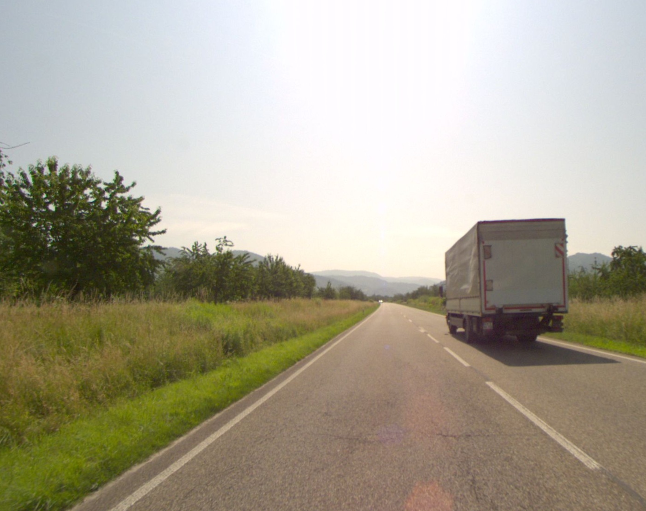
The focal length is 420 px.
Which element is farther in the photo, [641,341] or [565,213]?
[641,341]

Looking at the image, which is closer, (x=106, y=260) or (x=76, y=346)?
(x=76, y=346)

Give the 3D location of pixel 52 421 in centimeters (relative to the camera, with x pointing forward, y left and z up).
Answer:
(615, 362, -229)

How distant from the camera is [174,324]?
1337 centimetres

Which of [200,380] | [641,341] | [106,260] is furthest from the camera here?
[106,260]

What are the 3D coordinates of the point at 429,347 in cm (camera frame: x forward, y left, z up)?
(1449, -388, -327)

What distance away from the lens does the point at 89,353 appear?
9.16 metres

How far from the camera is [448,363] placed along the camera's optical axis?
10557 mm

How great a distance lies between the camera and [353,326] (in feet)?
94.0

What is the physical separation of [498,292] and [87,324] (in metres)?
9.35

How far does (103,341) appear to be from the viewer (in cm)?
981

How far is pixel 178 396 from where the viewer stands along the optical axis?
844cm

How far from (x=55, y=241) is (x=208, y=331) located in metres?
13.5

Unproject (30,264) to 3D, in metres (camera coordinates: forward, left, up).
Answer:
(21.00, 12.64, -0.55)

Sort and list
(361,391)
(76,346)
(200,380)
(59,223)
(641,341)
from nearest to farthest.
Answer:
(361,391), (76,346), (200,380), (641,341), (59,223)

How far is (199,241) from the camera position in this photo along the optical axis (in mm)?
55437

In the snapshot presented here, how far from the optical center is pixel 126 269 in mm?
23406

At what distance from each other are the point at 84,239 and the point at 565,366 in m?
22.0

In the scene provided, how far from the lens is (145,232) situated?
75.0 ft

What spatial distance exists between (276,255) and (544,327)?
45556 mm

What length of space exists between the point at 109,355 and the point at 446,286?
14.3 metres

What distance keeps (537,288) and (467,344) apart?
206 inches

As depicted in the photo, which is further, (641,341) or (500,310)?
(641,341)
